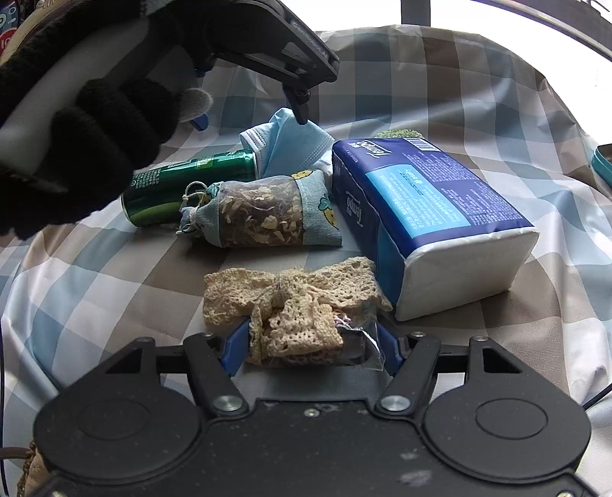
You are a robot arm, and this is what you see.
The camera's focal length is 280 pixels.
Could you estimate how far the green can at [181, 187] is from the camera? (Unit: millimeters) Roughly is fine. Answer in JSON. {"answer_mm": 243}
For the blue tissue pack at [432, 218] and the drawstring sachet at [260, 214], which is farther from the camera? Answer in JSON. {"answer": "drawstring sachet"}
The spot at [239, 62] nearer to the lens than the spot at [161, 400]? Answer in JSON. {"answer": false}
Judging from the image, how far is the green can at [181, 187] from the spot at [424, 117]? (Unit: millimeters) Roughly is fine. Answer in JSON. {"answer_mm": 384}
Check whether the distance from the camera to the spot at [432, 170] exceeds 400 mm. Answer in JSON. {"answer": false}
